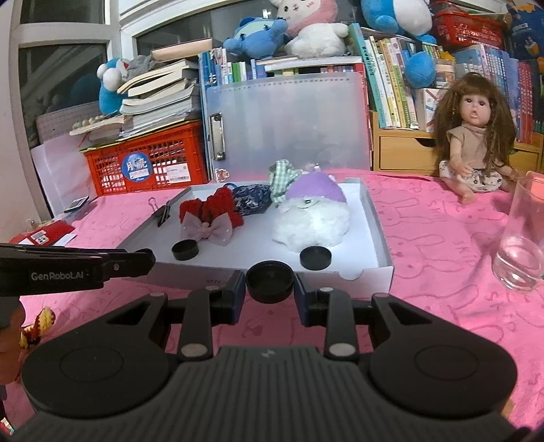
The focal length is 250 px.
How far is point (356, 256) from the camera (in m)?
0.26
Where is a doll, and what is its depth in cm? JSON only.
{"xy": [475, 129], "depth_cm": 33.5}
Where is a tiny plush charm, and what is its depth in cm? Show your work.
Location: (314, 212)
Edge pixels: (285, 200), (347, 231)
Size in the image = sqrt((347 - 285)^2 + (231 - 200)^2) = 69 px
Actual size: about 8.5 cm
Distance from the camera = focal length * actual size / size in the image = 250 * 8.5 / 69 = 30.8 cm
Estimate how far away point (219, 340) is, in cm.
18.6
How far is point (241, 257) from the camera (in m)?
0.29
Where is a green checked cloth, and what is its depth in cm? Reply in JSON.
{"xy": [282, 174], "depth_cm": 34.2}
